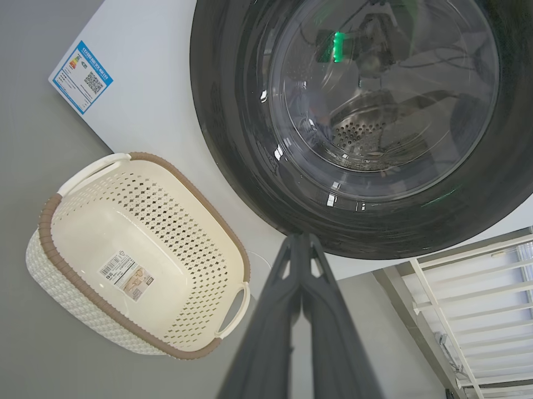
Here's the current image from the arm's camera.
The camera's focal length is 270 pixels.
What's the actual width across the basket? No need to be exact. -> about 284 millimetres
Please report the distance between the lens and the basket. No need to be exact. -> about 465 millimetres
